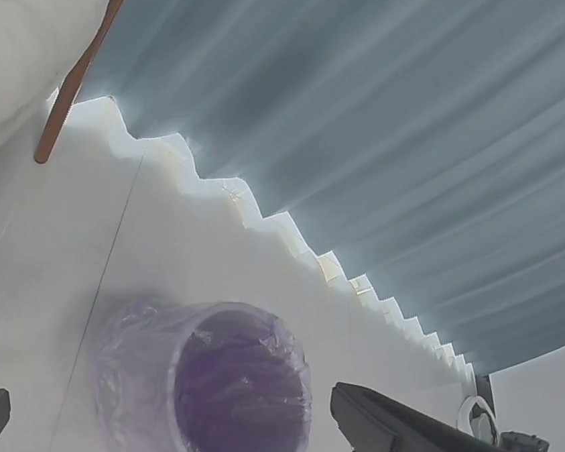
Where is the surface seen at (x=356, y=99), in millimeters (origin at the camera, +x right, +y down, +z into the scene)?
(168, -265, 745)

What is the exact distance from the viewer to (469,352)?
5.670ft

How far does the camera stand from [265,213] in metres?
0.921

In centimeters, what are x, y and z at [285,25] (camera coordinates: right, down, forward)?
(2.5, -36.9, 60.7)

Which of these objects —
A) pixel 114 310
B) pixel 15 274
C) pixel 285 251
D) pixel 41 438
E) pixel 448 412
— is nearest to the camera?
pixel 41 438

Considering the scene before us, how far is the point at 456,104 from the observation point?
69.8cm

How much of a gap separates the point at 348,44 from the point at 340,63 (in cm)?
3.5

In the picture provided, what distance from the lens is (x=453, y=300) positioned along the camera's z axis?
1.283m

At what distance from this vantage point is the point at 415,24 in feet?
1.863

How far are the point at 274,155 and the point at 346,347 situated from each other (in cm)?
59.8

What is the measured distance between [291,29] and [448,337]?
146.7 cm

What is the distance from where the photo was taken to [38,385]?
1.243 feet

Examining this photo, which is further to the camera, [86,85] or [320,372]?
[320,372]

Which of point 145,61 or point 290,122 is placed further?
point 290,122

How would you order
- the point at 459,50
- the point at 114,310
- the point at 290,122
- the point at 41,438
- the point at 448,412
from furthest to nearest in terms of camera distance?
1. the point at 448,412
2. the point at 290,122
3. the point at 459,50
4. the point at 114,310
5. the point at 41,438

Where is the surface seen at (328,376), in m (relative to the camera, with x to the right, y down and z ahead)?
(0.136, 0.394, 0.914)

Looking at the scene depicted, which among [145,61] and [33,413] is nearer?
[33,413]

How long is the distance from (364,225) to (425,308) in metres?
0.591

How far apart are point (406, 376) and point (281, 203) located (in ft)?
2.889

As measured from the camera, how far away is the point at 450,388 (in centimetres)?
164.6

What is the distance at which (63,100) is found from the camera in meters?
0.416

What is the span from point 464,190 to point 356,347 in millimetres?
545

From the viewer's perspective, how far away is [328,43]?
1.957ft
